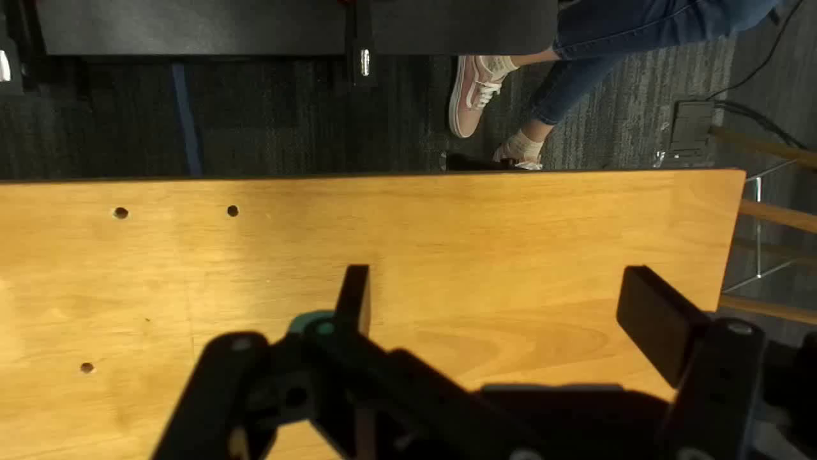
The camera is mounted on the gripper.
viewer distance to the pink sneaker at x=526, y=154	119 centimetres
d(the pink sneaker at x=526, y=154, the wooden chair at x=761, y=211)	53 centimetres
